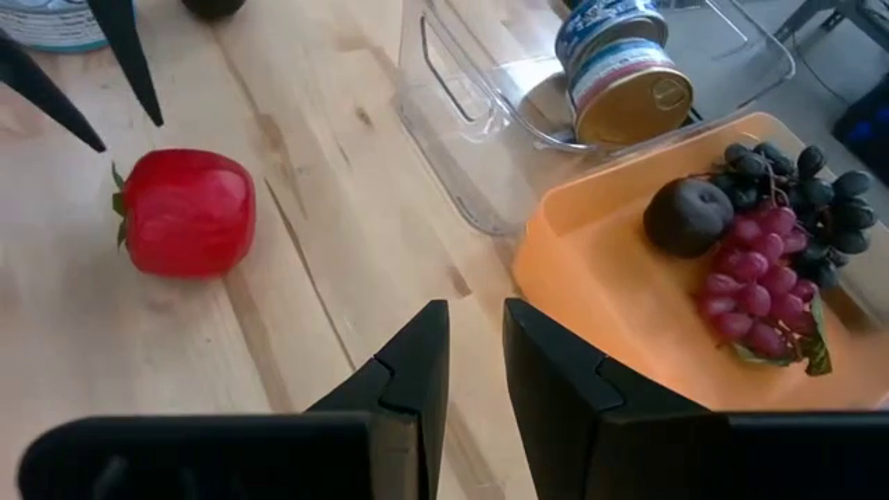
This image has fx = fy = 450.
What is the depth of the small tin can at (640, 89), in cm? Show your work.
Physical span ≈ 8.0 cm
Edge pixels: (571, 101), (688, 82)
Span in the image = √((688 − 571)² + (101 − 82)²) = 119 px
Depth = focal length × physical span ÷ span in the image = 450 × 8.0 ÷ 119 = 30.3 cm
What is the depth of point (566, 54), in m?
0.373
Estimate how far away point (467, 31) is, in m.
0.415
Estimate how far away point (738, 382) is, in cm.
30.1
